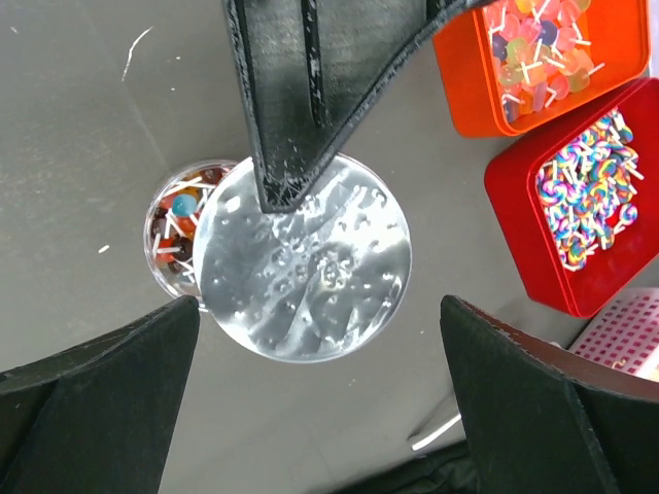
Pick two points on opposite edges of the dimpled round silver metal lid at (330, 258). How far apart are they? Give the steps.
Physical size ~ 8.3 cm
Endpoints: (194, 265), (411, 255)
Size in the image = sqrt((411 - 194)**2 + (265 - 255)**2) = 217 px
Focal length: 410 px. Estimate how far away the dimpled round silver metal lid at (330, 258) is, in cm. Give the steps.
Distance from the camera = focal length * physical size / size in the image = 410 * 8.3 / 217 = 15.7 cm
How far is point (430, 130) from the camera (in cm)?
36.4
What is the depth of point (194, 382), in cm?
32.8
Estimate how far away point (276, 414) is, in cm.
36.3
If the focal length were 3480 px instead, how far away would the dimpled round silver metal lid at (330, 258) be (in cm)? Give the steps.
Distance from the camera = focal length * physical size / size in the image = 3480 * 8.3 / 217 = 133.1 cm
